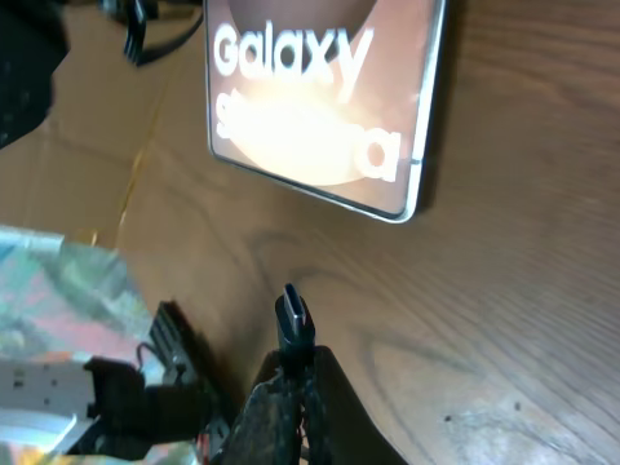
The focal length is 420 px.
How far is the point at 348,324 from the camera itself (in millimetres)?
370

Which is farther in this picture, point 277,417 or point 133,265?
point 133,265

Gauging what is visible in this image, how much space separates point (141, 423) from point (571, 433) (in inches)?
13.67

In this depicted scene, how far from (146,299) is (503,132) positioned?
0.620 m

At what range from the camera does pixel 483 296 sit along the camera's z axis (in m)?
0.287

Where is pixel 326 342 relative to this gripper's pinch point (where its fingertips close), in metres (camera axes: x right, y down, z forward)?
(0.019, 0.067, 0.291)

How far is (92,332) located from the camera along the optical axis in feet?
3.193

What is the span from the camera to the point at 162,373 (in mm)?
550

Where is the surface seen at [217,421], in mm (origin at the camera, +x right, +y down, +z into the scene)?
(-101, 206, 450)

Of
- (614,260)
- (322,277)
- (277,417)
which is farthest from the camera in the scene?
(322,277)

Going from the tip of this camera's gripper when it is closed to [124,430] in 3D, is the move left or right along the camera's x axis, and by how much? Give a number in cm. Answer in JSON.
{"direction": "left", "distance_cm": 16.5}

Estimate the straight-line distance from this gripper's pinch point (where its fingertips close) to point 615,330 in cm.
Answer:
21.8

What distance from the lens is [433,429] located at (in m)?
0.296

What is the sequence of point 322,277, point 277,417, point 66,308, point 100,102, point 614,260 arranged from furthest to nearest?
1. point 66,308
2. point 100,102
3. point 322,277
4. point 614,260
5. point 277,417

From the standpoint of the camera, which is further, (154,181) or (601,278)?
(154,181)

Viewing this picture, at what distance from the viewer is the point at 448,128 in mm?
331

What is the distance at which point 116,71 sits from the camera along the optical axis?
2.574 feet

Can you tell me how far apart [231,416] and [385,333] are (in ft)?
0.722

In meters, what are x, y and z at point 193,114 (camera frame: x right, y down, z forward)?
(-0.202, -0.204, 0.711)

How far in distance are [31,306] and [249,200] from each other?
26.19 inches

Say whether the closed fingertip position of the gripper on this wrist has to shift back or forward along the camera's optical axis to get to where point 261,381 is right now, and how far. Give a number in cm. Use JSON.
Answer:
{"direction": "back", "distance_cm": 1.7}

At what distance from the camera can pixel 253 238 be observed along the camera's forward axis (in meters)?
0.503

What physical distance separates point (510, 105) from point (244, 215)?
32.7 cm

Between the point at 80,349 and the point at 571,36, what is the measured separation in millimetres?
1082

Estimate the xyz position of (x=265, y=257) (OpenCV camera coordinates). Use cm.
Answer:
(-5.2, 2.9, 48.0)

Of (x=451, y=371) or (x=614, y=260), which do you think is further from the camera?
(x=451, y=371)

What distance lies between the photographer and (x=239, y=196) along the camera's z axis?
54.6 centimetres
